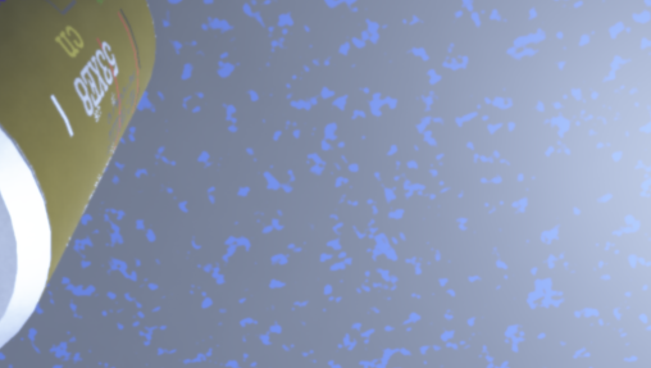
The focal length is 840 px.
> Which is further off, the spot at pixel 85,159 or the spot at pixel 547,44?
The spot at pixel 547,44
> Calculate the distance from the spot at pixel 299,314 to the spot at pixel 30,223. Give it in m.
Around 0.16 metres
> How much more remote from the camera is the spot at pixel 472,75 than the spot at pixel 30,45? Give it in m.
Around 0.10 metres
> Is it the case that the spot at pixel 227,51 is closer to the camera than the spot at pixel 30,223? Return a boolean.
False
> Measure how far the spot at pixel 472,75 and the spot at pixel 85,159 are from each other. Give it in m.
Around 0.13 metres
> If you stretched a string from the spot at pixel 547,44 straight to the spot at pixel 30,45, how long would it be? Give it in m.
Around 0.16 metres
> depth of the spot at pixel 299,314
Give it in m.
Around 0.29 metres
